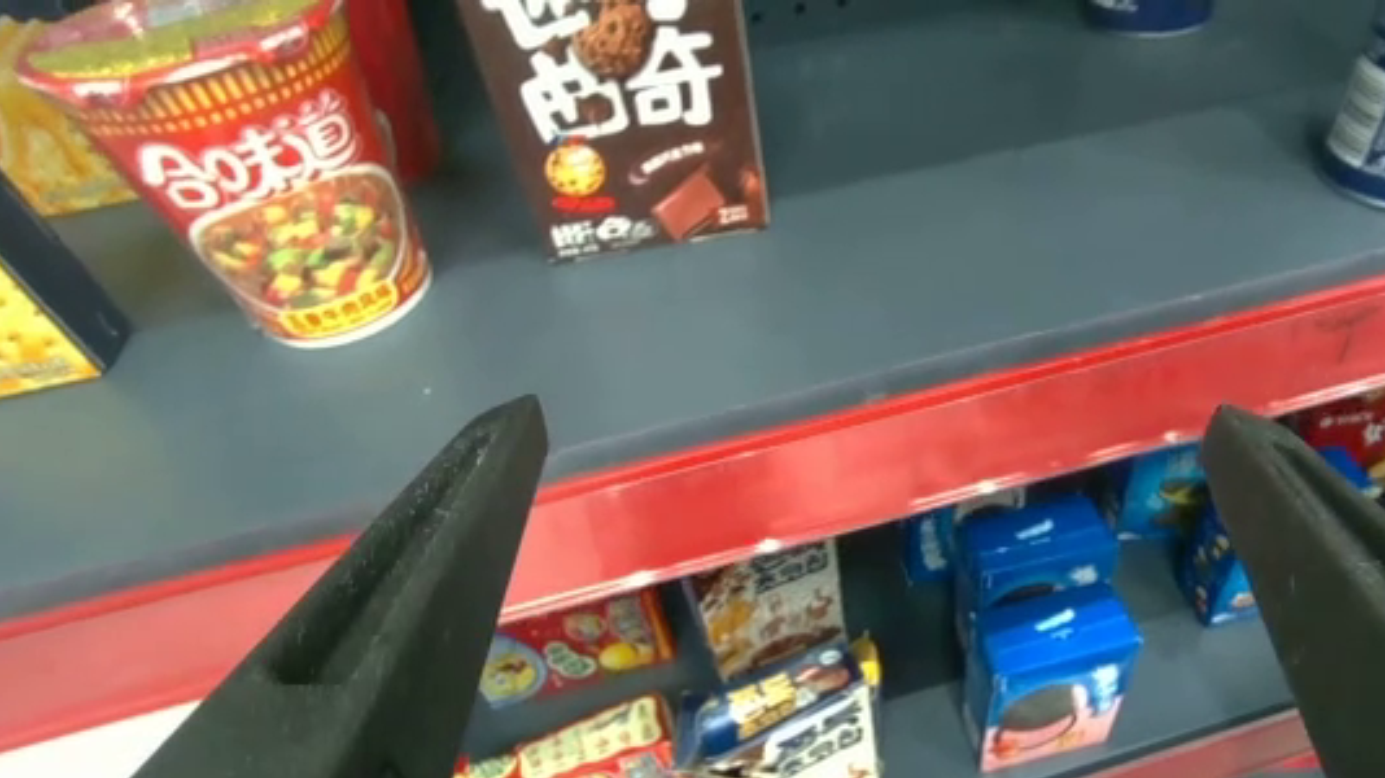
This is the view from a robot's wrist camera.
[request] What gripper opening do I need for the blue cookie pack located at (1056, 644)? Round it.
[reply] 12 centimeters
[request] Measure how far the cookie box located at (584, 776) and the blue cookie pack located at (1056, 644) are from each other. Round it.
[reply] 31 centimeters
